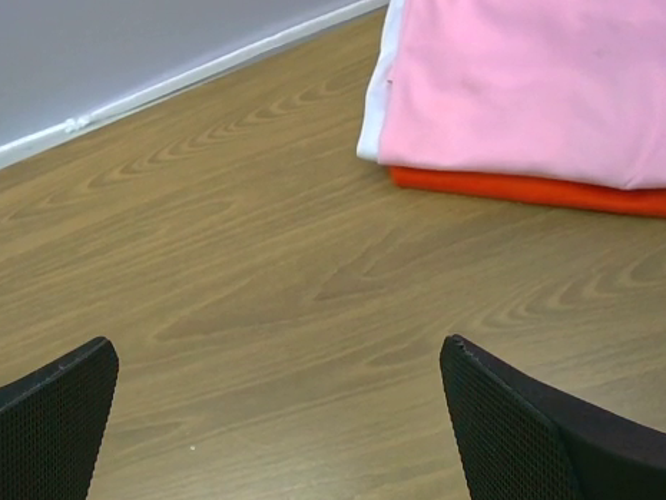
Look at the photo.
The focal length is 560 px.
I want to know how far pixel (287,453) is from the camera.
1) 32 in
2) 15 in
2
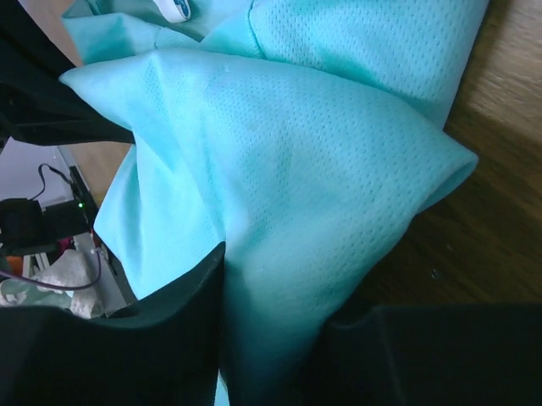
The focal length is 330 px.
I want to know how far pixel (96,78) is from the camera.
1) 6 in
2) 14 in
1
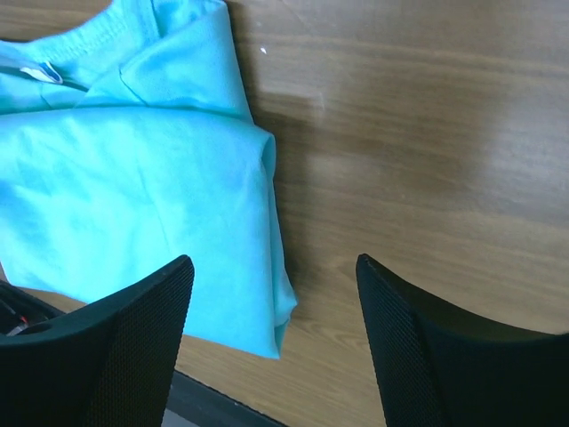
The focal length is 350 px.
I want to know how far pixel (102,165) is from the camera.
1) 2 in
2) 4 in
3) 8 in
3
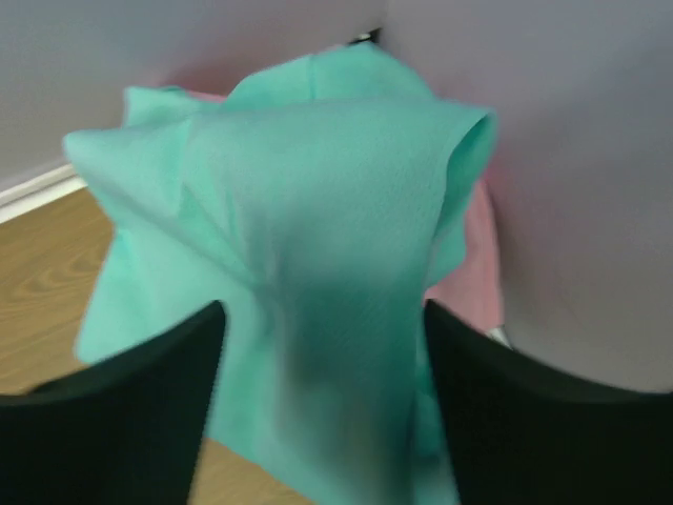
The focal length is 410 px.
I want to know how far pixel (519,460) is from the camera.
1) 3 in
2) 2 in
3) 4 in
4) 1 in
1
